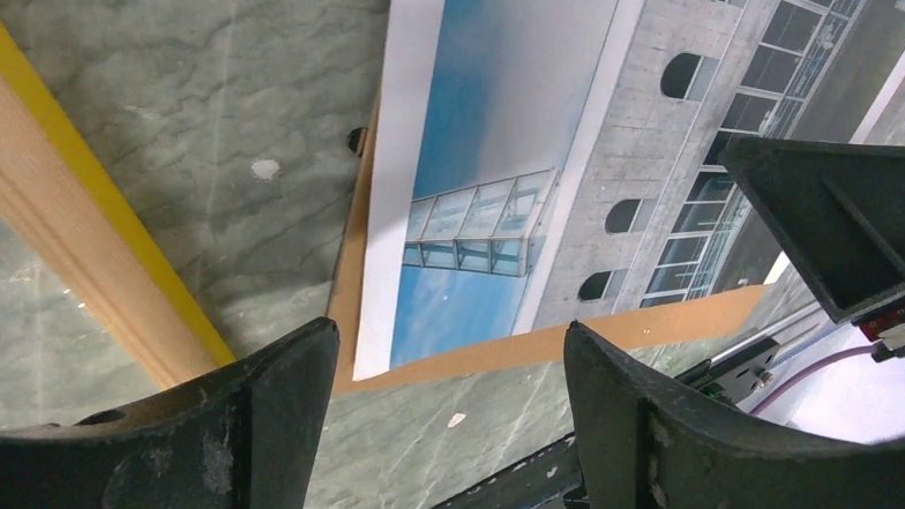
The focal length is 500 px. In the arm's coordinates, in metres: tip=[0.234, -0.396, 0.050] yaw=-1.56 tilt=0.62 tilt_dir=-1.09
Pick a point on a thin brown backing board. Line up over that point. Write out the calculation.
Thin brown backing board: pixel (709, 317)
Where the gripper would land: (400, 274)
Error right in the picture ≈ 0.212 m
Error up in the picture ≈ -0.112 m
Picture right, in the arm's axes = (cos(yaw), sin(yaw)) = (cos(-1.56), sin(-1.56)) = (0.011, -1.000)
Picture up, in the arm's axes = (-sin(yaw), cos(yaw)) = (1.000, 0.011)
Move = error right × picture right + error up × picture up = 0.212 × (0.011, -1.000) + (-0.112) × (1.000, 0.011) = (-0.110, -0.213) m
Target = tip + move = (0.234, -0.396) + (-0.110, -0.213) = (0.124, -0.609) m
Distance to move = √((-0.110)² + (-0.213)²) = 0.240 m
Already lined up (within 0.02 m)? 0.240 ≥ 0.02, so no
